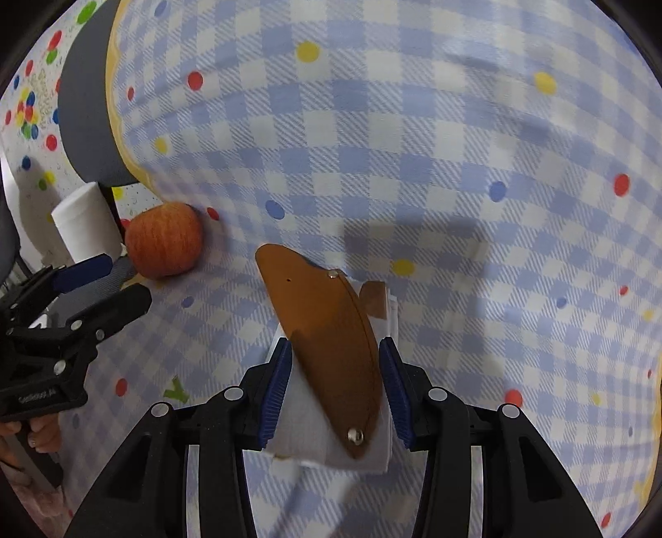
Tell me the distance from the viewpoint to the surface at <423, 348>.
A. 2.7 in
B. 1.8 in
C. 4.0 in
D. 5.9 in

D

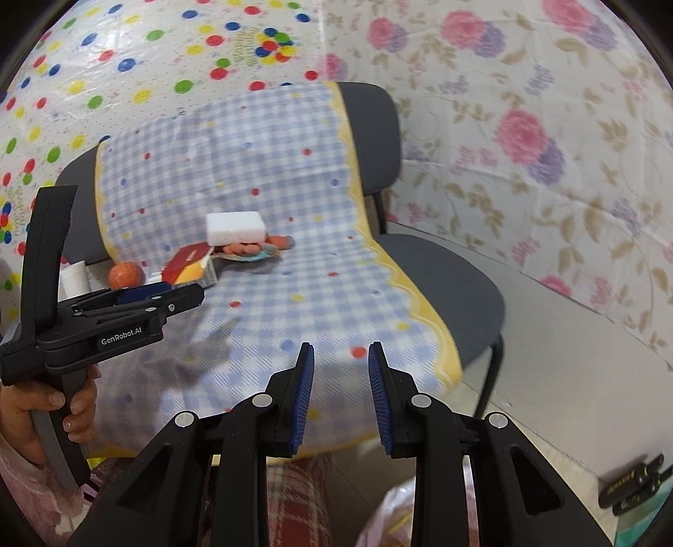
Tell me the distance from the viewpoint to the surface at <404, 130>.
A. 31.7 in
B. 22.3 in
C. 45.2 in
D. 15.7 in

B

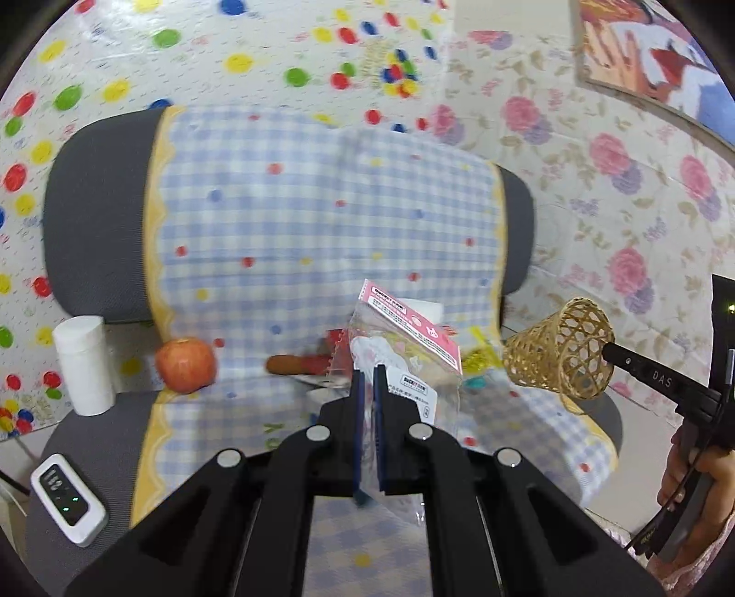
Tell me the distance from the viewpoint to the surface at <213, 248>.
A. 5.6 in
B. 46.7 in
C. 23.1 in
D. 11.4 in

D

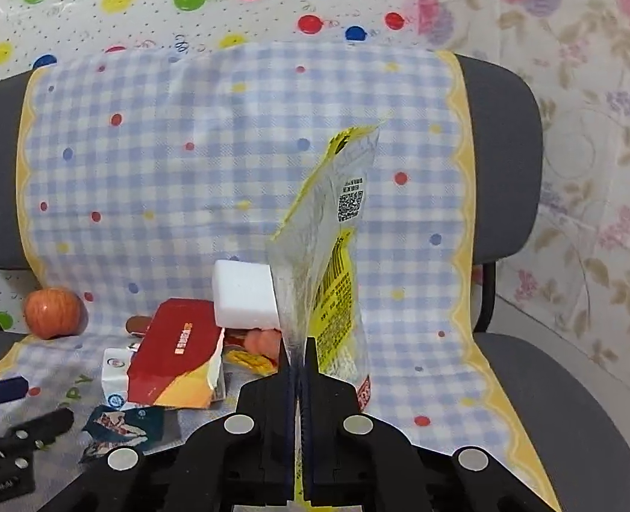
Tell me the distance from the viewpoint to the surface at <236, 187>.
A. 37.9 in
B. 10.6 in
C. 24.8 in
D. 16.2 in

D

